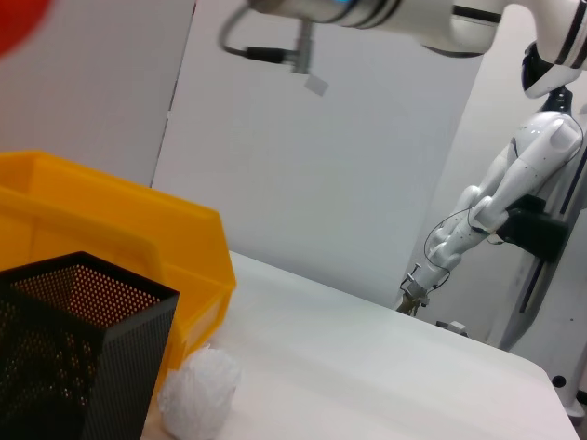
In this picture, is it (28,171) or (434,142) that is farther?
(434,142)

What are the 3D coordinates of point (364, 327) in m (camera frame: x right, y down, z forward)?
(0.085, 0.130, 0.681)

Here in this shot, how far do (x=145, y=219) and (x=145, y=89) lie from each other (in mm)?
298

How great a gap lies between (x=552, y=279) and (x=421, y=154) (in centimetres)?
118.0

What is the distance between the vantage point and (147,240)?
37.2cm

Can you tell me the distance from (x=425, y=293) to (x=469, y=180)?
0.68 meters

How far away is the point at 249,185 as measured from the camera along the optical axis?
2.739 ft

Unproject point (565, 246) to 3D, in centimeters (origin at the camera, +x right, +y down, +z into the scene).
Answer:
(82.4, 7.9, 174.8)

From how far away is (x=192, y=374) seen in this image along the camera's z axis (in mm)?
367

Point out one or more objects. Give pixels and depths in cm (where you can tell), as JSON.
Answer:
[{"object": "pen holder", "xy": [80, 351], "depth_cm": 27.2}, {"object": "orange", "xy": [12, 16]}]

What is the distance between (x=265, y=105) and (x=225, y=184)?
130 millimetres

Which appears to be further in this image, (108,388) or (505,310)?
(505,310)

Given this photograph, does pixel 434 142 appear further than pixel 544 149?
No

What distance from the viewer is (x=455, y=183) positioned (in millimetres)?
2482

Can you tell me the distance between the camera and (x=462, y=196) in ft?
6.86

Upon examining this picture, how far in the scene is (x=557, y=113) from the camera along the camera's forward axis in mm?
1789

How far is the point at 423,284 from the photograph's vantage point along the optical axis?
2018 millimetres

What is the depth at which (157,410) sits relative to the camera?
0.40 meters
